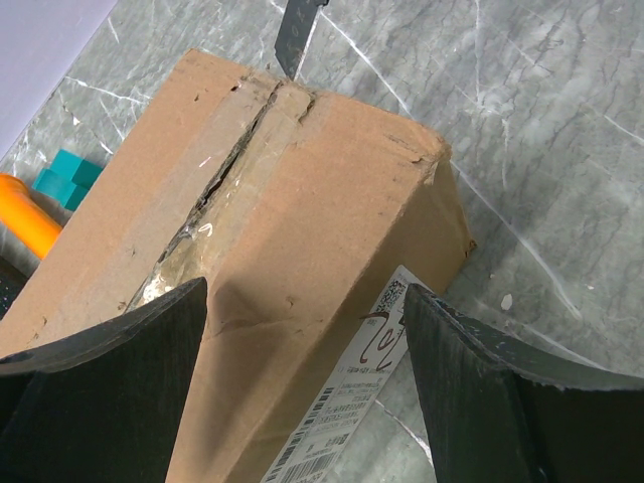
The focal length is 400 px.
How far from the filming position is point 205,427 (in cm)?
13.8

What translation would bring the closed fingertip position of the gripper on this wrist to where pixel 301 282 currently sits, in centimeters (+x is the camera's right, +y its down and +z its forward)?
(-0.1, -0.4, -1.0)

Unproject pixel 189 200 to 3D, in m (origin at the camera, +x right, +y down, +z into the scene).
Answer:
(-0.058, -0.019, 0.175)

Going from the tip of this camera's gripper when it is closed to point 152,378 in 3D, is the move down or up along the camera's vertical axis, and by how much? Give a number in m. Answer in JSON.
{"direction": "down", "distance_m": 0.017}

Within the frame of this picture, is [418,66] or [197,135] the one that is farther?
[418,66]

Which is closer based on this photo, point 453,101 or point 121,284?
point 121,284

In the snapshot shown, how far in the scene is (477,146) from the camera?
0.776 feet

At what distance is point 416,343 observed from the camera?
0.427ft

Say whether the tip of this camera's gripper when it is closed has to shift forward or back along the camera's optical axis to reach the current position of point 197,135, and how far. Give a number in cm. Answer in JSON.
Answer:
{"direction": "forward", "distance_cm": 3.7}

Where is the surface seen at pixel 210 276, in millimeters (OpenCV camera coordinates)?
(-44, 13, 158)

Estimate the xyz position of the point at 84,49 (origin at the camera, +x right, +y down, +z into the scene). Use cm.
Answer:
(-30.4, -25.0, 50.0)

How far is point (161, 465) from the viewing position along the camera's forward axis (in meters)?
0.109

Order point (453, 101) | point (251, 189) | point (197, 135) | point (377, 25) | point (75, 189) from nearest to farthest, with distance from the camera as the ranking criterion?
point (251, 189)
point (197, 135)
point (453, 101)
point (377, 25)
point (75, 189)

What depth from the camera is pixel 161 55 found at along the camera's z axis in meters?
0.417

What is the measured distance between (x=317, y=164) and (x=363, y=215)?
31 mm

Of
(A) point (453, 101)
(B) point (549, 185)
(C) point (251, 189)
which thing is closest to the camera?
(C) point (251, 189)

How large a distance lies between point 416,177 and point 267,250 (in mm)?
61

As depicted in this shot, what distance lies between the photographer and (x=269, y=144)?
0.546ft

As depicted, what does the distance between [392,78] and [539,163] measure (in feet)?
0.387

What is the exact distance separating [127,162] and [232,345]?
4.71 inches

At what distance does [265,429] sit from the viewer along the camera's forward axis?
5.21 inches

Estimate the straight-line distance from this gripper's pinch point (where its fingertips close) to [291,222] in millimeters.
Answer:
26

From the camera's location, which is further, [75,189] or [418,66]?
[75,189]

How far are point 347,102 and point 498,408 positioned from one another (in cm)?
12.2

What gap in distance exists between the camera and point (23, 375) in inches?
2.33

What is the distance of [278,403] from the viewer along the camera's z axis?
131 mm

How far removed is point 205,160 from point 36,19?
0.489 m
